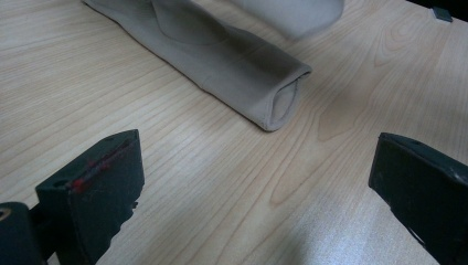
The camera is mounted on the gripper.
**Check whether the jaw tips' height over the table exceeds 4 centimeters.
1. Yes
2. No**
2

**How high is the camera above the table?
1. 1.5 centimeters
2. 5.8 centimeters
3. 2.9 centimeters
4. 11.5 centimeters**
4

